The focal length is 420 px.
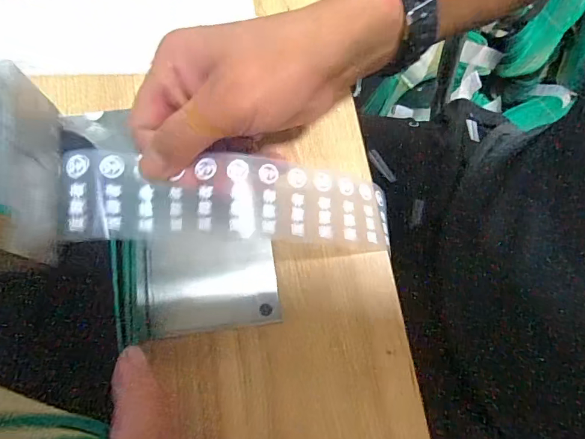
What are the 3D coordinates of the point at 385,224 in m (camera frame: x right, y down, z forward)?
(0.057, 0.003, 0.256)

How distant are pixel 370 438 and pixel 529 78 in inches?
43.54

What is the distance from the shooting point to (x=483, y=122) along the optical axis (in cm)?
50.8

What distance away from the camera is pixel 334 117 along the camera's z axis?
0.277 m

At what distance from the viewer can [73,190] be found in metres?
0.198

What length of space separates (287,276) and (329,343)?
0.143ft

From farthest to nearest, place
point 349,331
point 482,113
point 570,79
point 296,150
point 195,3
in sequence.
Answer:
point 570,79
point 482,113
point 195,3
point 296,150
point 349,331

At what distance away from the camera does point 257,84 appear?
191 millimetres

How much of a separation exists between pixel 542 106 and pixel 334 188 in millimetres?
1037

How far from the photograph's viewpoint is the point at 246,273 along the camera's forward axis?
0.777 feet

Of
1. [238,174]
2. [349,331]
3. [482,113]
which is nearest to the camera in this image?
[238,174]

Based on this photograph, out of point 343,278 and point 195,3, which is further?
point 195,3

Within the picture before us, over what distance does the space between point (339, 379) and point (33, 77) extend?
0.271 metres

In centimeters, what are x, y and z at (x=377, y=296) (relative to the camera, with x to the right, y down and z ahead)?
(4.9, 4.4, 24.2)

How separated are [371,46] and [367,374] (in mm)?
176

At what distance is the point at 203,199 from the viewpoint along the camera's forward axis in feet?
0.687

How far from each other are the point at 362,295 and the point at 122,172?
147 mm

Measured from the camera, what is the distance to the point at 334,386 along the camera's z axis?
0.223 meters

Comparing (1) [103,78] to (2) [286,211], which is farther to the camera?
(1) [103,78]

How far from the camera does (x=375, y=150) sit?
48.5cm

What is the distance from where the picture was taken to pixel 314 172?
0.759 feet

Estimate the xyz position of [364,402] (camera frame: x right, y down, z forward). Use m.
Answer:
(0.038, 0.097, 0.222)

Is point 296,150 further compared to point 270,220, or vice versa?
point 296,150
